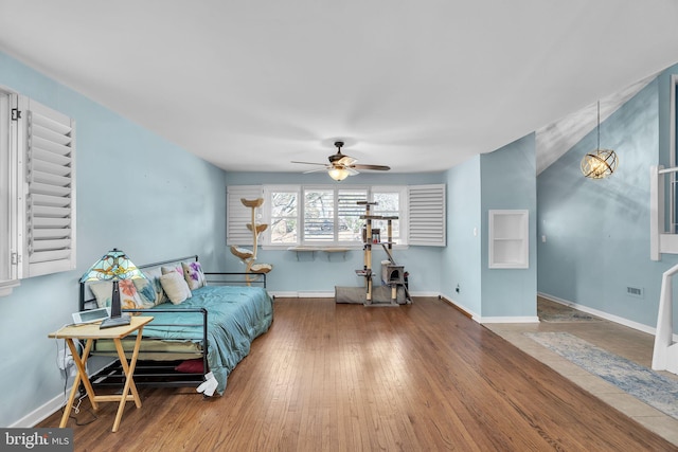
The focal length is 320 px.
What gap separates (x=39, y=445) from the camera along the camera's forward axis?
197cm

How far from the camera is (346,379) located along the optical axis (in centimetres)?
293

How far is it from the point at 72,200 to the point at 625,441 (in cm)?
426

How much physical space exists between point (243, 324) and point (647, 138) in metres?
5.83

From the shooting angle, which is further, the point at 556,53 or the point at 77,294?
the point at 77,294

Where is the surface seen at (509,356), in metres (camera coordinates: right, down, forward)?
(1.86, 1.43, 3.48)

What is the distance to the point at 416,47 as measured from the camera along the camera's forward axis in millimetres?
1969

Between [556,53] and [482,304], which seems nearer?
[556,53]

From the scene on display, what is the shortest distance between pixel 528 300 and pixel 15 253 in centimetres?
568

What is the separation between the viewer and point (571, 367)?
3.16 metres

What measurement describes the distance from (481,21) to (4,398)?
3.70m

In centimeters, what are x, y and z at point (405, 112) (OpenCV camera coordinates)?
(64, -109, 307)

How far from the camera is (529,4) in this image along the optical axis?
1.60 meters

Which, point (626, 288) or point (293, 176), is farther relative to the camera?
point (293, 176)

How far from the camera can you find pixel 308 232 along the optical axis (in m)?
6.40

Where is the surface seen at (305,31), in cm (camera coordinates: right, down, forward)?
(-19, -112, 182)

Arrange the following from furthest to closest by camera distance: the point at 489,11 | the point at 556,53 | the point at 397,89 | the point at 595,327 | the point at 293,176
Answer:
the point at 293,176 → the point at 595,327 → the point at 397,89 → the point at 556,53 → the point at 489,11

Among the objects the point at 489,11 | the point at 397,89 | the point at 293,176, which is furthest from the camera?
the point at 293,176

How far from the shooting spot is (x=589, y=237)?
17.4 feet

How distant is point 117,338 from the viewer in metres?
2.16

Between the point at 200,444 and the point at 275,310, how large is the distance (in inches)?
132

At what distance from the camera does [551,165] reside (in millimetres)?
6125

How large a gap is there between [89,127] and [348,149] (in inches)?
113
